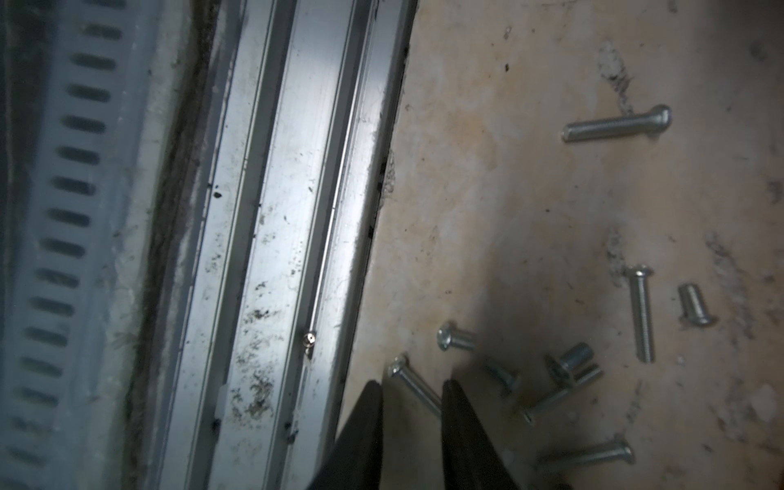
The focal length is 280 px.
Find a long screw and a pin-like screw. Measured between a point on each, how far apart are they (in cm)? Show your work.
Long screw: pixel (638, 272), depth ≈ 9.9 cm
Pin-like screw: pixel (453, 337), depth ≈ 10.1 cm
Offset across the image ≈ 7.0 cm
Depth offset = 10.1 - 9.9 = 0.2 cm
Total distance = √(offset across the image² + depth offset²) = √(7.0² + 0.2²) = 7.0 cm
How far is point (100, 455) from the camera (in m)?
0.106
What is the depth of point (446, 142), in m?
0.105
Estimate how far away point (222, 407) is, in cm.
10.8
